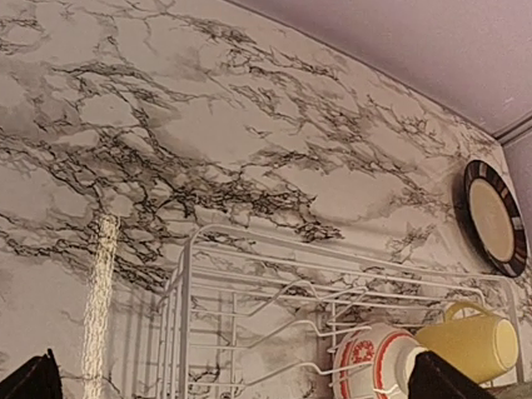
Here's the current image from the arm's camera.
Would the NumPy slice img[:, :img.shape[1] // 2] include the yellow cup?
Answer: No.
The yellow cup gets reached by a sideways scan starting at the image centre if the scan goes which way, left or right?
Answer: Right.
